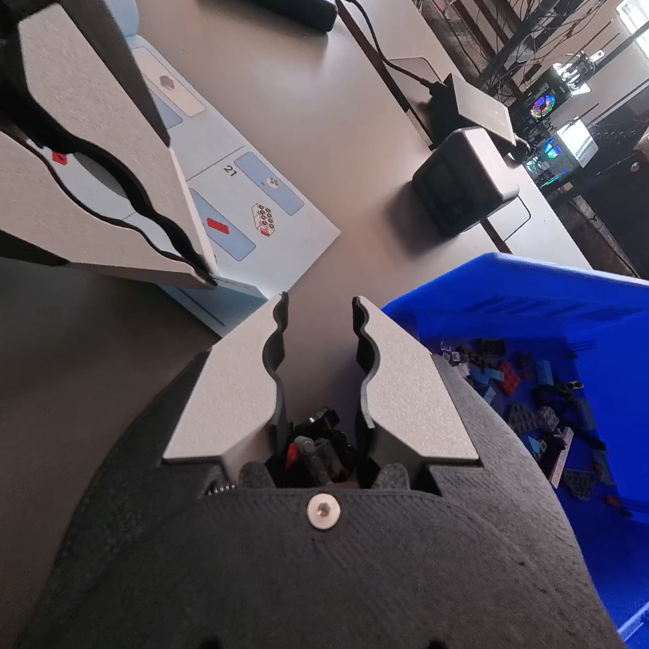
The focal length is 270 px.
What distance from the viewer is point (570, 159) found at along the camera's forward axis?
4.945 feet

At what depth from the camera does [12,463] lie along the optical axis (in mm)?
114

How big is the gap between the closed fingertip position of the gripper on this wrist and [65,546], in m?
0.126

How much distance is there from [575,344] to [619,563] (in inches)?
7.68

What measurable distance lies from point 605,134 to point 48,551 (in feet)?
11.125

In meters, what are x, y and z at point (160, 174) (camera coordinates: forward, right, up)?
(0.109, -0.065, 0.060)

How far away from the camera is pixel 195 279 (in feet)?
0.445

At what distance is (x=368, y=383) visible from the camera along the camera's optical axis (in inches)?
3.29

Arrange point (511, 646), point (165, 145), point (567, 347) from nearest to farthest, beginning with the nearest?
point (511, 646) → point (165, 145) → point (567, 347)

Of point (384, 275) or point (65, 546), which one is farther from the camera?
point (384, 275)

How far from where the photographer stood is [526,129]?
6.648 ft

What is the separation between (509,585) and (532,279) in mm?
147

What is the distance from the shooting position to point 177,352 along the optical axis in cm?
15.1

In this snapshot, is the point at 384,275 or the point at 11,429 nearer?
the point at 11,429

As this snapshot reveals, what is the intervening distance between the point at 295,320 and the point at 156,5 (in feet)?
0.864

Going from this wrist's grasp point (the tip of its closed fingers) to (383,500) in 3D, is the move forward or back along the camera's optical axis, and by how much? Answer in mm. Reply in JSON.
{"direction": "back", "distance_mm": 101}

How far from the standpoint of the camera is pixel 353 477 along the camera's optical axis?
17.3cm

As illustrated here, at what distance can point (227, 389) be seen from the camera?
0.080 metres

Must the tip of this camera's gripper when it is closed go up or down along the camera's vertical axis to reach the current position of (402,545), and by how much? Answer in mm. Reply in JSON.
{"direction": "down", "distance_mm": 52}

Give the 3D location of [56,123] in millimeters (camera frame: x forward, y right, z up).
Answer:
(83, -82, 61)

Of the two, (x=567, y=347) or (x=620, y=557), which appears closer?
(x=620, y=557)

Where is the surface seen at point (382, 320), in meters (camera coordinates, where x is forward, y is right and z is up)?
(0.114, 0.024, 0.002)

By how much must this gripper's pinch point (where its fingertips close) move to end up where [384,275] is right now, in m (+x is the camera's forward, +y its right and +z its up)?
(0.077, 0.052, 0.026)

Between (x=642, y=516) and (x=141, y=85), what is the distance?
477mm

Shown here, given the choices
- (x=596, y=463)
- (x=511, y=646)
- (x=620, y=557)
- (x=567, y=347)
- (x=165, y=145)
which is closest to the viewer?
(x=511, y=646)

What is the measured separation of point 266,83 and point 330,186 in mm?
104

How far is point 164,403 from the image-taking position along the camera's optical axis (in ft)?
0.247
